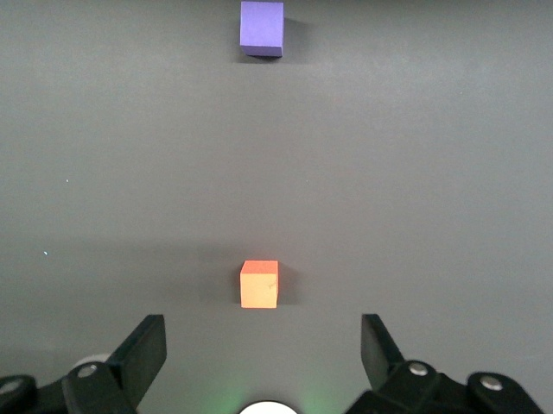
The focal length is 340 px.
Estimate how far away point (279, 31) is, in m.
0.48
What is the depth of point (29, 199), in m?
0.60
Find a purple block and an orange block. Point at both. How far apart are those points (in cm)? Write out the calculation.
Purple block: at (261, 28), depth ~ 47.9 cm
Orange block: at (259, 285), depth ~ 55.9 cm
Difference across the image ~ 38.9 cm
Depth difference = 55.9 - 47.9 = 8.0 cm
Distance = sqrt(difference across the image**2 + depth difference**2) = sqrt(38.9**2 + 8.0**2) = 39.7 cm
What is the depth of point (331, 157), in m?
0.57
